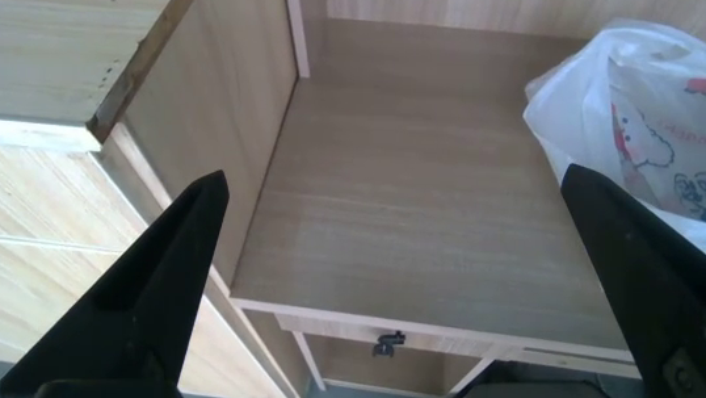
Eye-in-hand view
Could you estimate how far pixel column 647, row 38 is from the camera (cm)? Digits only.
47.1
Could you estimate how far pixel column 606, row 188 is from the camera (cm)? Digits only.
11.2
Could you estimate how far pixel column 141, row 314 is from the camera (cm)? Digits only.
8.3
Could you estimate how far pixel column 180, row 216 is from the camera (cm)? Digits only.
10.7
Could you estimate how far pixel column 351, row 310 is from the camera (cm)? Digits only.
41.9
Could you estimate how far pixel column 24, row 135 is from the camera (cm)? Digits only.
21.3
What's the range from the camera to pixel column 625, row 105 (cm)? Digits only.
53.9
